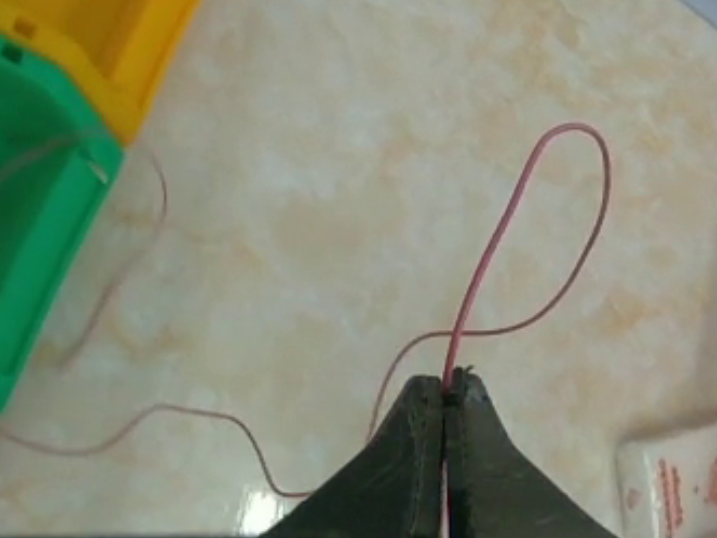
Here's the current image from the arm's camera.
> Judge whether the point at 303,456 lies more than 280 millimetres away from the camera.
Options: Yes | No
Yes
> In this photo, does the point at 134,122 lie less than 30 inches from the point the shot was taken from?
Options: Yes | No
Yes
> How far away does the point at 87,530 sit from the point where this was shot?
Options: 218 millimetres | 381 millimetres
381 millimetres
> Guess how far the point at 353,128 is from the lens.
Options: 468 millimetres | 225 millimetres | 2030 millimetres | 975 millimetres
468 millimetres
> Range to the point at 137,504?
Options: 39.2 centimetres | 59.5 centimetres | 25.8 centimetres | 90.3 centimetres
39.2 centimetres
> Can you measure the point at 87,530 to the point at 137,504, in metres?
0.023 metres.
